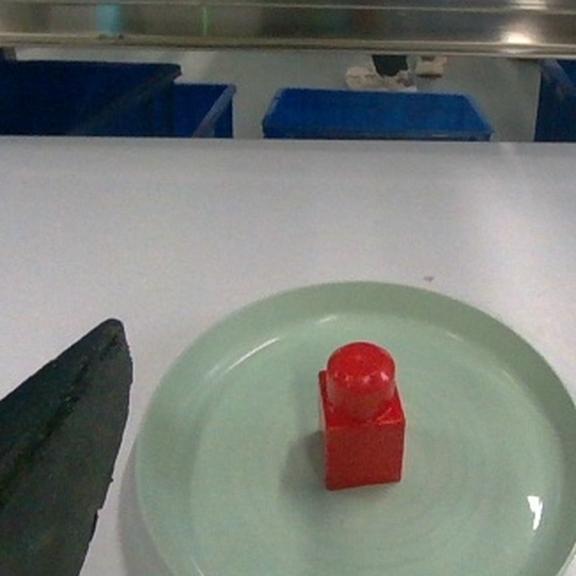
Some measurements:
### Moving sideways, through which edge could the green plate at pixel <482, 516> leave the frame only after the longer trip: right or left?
Left.

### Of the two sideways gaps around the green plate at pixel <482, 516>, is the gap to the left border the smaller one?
No.

